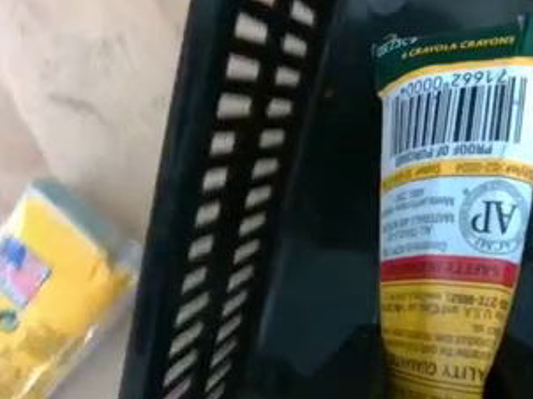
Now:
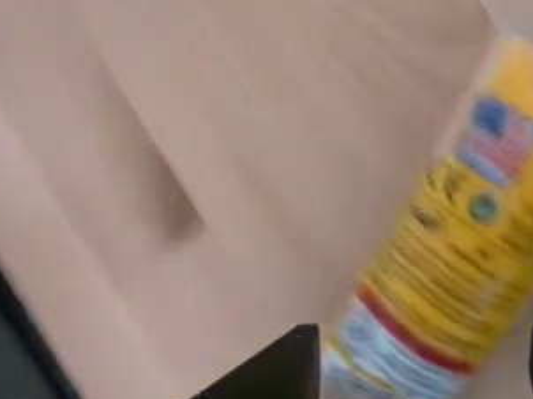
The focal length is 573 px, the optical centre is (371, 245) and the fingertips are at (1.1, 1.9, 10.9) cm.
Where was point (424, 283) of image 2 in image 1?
out of view
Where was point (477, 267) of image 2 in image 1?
[2, 362]
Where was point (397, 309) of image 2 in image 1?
out of view
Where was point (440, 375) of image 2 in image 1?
out of view
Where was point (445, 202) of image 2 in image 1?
out of view
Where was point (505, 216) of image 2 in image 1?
[24, 328]
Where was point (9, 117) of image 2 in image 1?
out of view
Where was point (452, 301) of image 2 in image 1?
out of view
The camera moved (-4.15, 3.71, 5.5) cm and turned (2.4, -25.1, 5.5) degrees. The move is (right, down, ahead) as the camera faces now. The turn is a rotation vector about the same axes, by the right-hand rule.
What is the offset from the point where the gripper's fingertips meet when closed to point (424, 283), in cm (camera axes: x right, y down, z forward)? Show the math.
In image 1: out of view, so can't triangulate
Estimated depth: about 11.8 cm
Right of the camera = (x - centre x) * depth / focal length = (424 - 371) * 11.8 / 573 = 1.1 cm
Down from the camera = (y - centre y) * depth / focal length = (283 - 245) * 11.8 / 573 = 0.8 cm
Offset = (right, down, depth) - fingertips = (1.1, 0.8, 11.8) - (1.1, 1.9, 10.9) = (0.0, -1.1, 0.9) cm
Between the fingers? maybe
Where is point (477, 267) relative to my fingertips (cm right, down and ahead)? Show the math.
In image 1: (2, 362)
Lens distortion: small
Without the rotation = (2, 362) rotated by (-2.4, 25.1, -5.5) degrees = (303, 387)
Parallax in x = 303 - 477 = -174 px
Pixels from centre = 303 - 371 = -68 px
Depth = (focal length * move right - pixels from centre * move ahead) / parallax = (573 * (-4.15) - (-68) * 5.5) / (-174) = (-2377.95 - (-374)) / (-174) = -2003.95 / (-174) = 11.5 cm
Right of the camera = (x - centre x) * depth / focal length = (477 - 371) * 11.5 / 573 = 2.1 cm
Down from the camera = (y - centre y) * depth / focal length = (267 - 245) * 11.5 / 573 = 0.4 cm
Offset = (right, down, depth) - fingertips = (2.1, 0.4, 11.5) - (1.1, 1.9, 10.9) = (1.0, -1.5, 0.6) cm
Between the fingers? maybe
